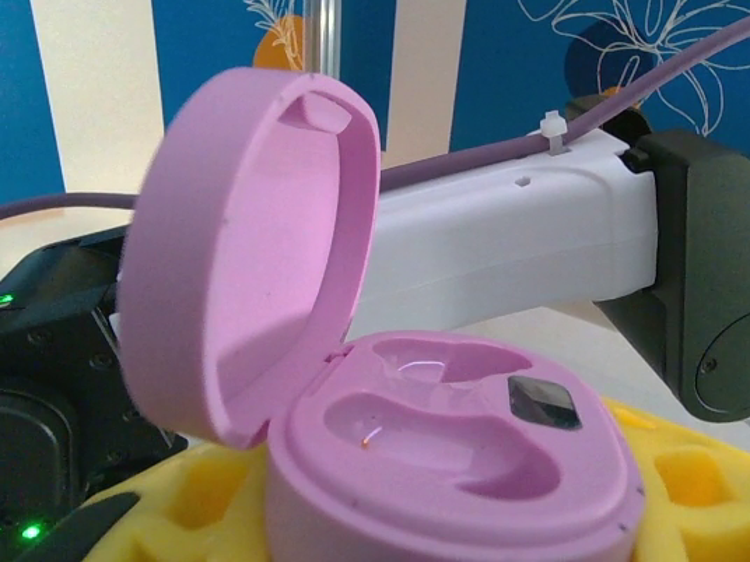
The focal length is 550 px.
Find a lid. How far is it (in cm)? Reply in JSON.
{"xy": [272, 234], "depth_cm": 7.2}
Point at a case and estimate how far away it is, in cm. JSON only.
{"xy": [421, 443], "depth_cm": 6.3}
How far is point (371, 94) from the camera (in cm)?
85.9
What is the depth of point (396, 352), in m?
0.09
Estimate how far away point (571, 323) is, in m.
0.71
